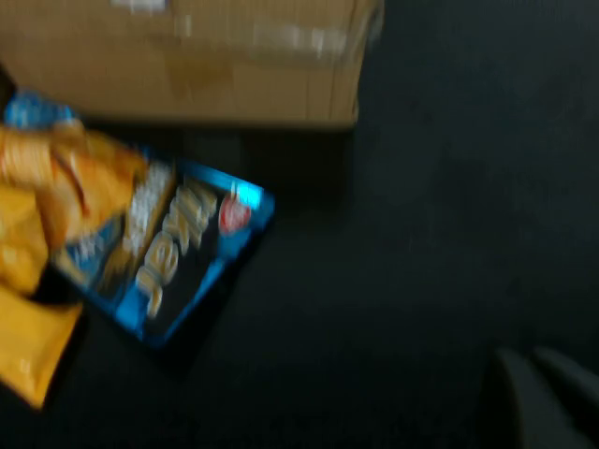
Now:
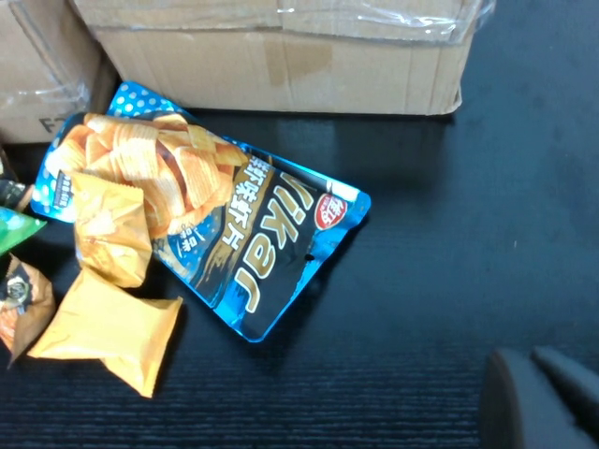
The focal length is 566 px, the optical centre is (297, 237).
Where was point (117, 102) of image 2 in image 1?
[12, 110]
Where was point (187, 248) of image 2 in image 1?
[86, 254]
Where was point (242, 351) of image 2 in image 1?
[145, 357]
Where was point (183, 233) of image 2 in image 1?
[82, 239]
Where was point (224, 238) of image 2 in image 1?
[124, 244]
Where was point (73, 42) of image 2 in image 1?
out of view
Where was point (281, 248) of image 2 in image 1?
[184, 252]
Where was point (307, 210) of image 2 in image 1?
[211, 213]
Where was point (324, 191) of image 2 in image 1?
[228, 193]
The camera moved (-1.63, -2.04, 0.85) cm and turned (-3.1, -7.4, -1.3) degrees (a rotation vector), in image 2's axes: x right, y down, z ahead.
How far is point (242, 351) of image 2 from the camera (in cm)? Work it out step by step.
Match in image 1: (145, 357)
Lens distortion: small
Without the rotation = (145, 357) rotated by (3.1, 7.4, 1.3) degrees = (220, 320)
Disparity in y = 320 - 351 = -31 px
Pixels from centre = 320 - 237 = 83 px
Depth = (focal length × move down - pixels from centre × move ahead) / disparity = (566 × (-2.04) - 83 × 0.85) / (-31) = (-1154.64 - 70.55) / (-31) = -1225.19 / (-31) = 39.5 cm
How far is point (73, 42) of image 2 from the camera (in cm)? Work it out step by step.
Match in image 1: out of view, so can't triangulate
Depth by eye ≈ 44.2 cm
